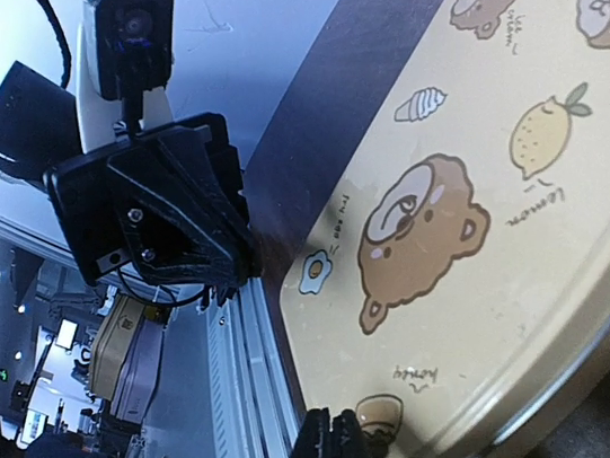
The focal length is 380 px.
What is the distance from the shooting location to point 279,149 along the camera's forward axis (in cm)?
47.7

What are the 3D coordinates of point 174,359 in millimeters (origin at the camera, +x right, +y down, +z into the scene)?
(-218, 215, 585)

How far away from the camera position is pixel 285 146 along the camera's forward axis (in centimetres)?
45.0

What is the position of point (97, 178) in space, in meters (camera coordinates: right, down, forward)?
(-0.092, -0.022, 0.152)

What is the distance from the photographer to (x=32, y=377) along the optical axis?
313.5 centimetres

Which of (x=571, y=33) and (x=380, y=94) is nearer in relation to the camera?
(x=571, y=33)

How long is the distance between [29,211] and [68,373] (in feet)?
11.81

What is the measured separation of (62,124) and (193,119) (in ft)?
0.28

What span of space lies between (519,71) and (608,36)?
2.9 centimetres

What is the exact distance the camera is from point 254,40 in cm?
57.9

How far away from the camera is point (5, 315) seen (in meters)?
3.26

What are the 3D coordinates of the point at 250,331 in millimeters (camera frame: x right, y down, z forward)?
(-49, 91, 331)

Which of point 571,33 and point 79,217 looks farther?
point 79,217

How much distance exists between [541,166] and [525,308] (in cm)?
3.3

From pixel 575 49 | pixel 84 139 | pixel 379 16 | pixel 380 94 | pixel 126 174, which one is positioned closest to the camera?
pixel 575 49

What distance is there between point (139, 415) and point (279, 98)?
0.68 metres

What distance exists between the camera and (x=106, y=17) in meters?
0.12

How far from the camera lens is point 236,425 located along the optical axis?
0.923ft

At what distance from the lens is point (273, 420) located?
0.24 m

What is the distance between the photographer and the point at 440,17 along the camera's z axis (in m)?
0.13

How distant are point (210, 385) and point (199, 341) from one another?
106 millimetres

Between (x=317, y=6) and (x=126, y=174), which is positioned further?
(x=317, y=6)

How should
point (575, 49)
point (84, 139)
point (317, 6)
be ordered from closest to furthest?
1. point (575, 49)
2. point (84, 139)
3. point (317, 6)
